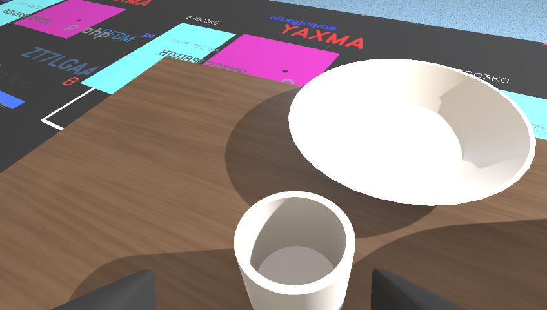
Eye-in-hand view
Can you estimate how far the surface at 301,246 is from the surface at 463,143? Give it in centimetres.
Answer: 14.4
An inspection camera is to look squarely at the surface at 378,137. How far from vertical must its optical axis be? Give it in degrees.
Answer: 0
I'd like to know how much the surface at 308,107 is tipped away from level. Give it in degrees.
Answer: 36
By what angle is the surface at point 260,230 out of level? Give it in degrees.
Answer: 88
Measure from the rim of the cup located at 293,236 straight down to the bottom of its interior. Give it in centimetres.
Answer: 4.2
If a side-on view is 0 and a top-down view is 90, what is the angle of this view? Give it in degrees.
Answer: 43
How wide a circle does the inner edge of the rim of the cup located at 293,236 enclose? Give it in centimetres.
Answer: 4.6
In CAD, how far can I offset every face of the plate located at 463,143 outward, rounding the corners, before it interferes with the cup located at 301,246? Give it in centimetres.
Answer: 3.0
